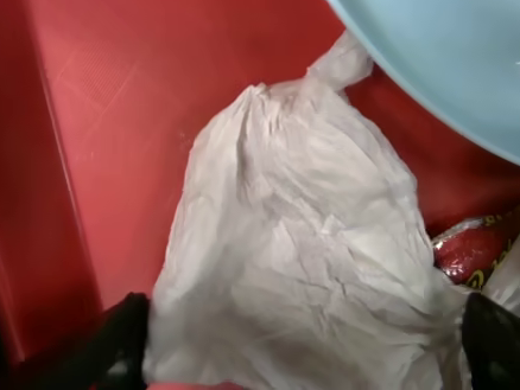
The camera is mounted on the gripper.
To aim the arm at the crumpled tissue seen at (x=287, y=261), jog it 0.4 cm to the left and 1.7 cm up.
